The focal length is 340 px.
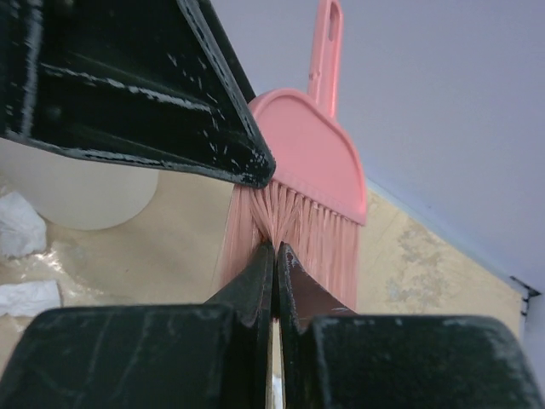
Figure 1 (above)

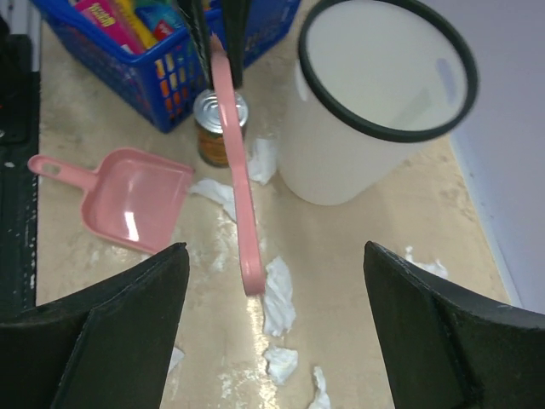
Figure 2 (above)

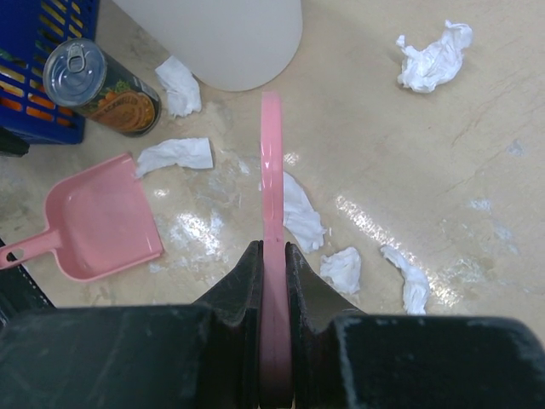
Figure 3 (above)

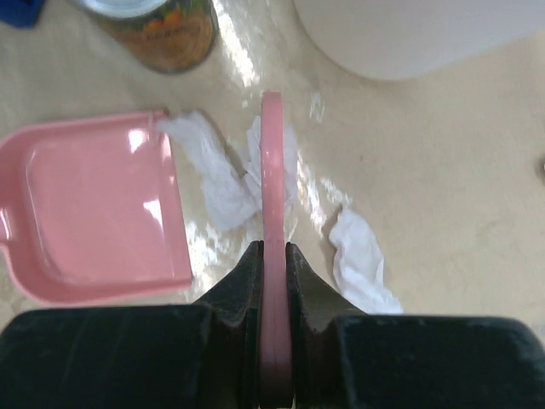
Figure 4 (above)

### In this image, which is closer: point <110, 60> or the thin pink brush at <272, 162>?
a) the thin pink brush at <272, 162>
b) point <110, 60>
a) the thin pink brush at <272, 162>

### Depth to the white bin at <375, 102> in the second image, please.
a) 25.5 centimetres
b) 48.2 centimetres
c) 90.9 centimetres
b) 48.2 centimetres

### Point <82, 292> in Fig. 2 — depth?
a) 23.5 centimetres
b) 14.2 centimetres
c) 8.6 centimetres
c) 8.6 centimetres

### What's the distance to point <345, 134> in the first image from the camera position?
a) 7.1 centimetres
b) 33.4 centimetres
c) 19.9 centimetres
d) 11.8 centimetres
c) 19.9 centimetres

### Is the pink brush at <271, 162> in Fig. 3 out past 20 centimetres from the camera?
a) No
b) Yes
a) No

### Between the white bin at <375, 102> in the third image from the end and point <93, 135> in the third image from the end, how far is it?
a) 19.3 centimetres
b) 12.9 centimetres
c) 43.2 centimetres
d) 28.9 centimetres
c) 43.2 centimetres

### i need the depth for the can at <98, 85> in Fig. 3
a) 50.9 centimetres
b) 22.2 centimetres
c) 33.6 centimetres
c) 33.6 centimetres

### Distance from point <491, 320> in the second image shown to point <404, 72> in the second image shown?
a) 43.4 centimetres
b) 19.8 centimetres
a) 43.4 centimetres

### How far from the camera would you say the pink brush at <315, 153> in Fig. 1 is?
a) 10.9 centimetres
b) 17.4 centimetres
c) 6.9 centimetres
b) 17.4 centimetres

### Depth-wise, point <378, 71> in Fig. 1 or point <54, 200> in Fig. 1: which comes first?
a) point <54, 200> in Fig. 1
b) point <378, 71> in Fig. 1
a) point <54, 200> in Fig. 1

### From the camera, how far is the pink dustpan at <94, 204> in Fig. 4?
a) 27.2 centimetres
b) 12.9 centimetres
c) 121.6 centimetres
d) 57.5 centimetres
a) 27.2 centimetres

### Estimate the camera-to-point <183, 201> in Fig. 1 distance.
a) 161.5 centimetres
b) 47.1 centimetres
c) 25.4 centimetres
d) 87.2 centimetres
b) 47.1 centimetres

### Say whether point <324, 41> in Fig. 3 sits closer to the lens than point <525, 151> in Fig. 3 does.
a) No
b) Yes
a) No

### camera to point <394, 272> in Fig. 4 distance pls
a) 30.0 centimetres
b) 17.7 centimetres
a) 30.0 centimetres

